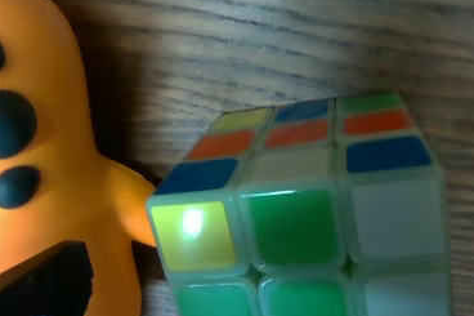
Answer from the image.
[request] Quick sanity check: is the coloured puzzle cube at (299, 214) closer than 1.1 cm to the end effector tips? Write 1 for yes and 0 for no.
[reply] 0
